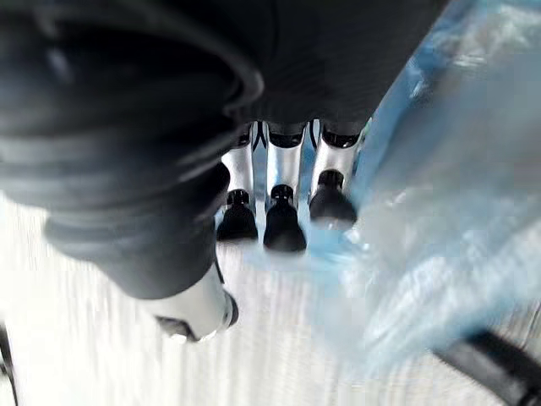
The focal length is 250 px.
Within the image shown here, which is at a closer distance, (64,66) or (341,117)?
(64,66)

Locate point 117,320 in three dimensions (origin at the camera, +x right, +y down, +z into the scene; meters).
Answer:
(-0.539, 0.401, 0.936)

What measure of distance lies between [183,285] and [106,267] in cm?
2.0

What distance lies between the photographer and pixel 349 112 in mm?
78

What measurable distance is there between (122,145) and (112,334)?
1181mm

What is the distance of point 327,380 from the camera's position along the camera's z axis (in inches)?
16.79

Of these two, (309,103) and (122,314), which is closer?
(309,103)

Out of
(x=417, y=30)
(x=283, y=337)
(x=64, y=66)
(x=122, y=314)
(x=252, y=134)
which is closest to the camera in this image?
(x=64, y=66)

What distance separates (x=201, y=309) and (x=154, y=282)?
0.069 ft

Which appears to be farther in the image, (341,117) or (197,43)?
(341,117)

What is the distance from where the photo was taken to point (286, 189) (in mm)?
135

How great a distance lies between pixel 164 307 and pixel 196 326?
0.014 meters

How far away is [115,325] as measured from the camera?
95.1 centimetres

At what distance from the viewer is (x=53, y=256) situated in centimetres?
133.9

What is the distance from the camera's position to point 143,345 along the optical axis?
0.838 meters

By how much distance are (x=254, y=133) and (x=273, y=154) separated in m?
0.023

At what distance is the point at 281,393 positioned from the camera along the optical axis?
50.1cm

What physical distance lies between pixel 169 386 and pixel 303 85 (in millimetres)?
952

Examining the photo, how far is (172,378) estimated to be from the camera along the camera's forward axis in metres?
0.755

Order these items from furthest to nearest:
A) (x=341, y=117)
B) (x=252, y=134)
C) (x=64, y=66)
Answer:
(x=252, y=134) > (x=341, y=117) > (x=64, y=66)

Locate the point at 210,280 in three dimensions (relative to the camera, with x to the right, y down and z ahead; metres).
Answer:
(-0.017, 0.021, 0.080)

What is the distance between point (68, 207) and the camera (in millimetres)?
49

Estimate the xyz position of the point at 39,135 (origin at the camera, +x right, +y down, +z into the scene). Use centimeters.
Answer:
(-3.6, -1.2, 4.1)
